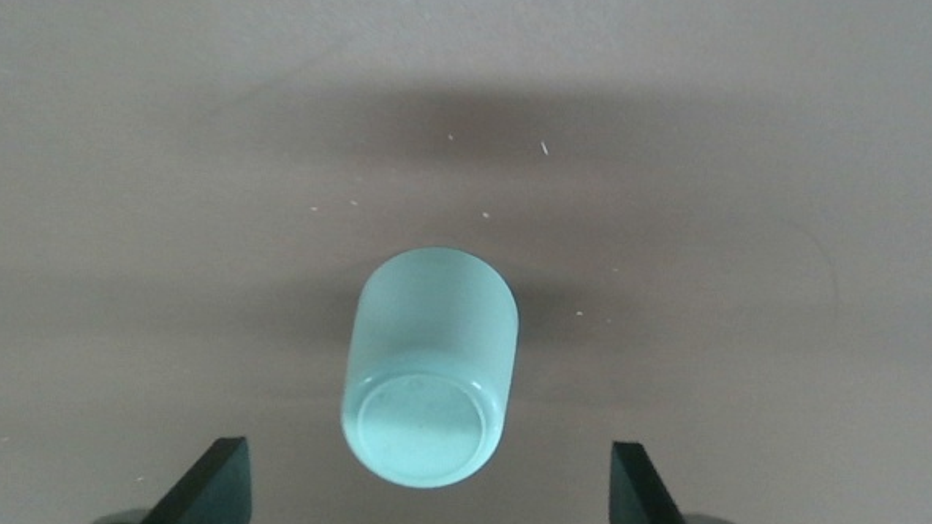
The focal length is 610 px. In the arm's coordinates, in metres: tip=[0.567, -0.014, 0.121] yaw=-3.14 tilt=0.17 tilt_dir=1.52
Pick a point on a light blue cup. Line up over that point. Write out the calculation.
Light blue cup: pixel (435, 325)
Going straight down, the gripper lands at: (444, 380)
Error right in the image: about -0.004 m
Error up in the image: about 0.009 m
Image right, in the arm's axes = (cos(yaw), sin(yaw)) = (cos(-3.14), sin(-3.14)) = (-1.000, -0.002)
Image up, in the arm's axes = (-sin(yaw), cos(yaw)) = (0.002, -1.000)
Move = error right * image right + error up * image up = -0.004 * (-1.000, -0.002) + 0.009 * (0.002, -1.000) = (0.004, -0.009) m
New position = tip + move = (0.567, -0.014) + (0.004, -0.009) = (0.571, -0.023) m
Distance to move = sqrt(0.004^2 + (-0.009)^2) = 0.010 m
Lined up to begin with (within 0.02 m)? 0.010 < 0.02, so yes
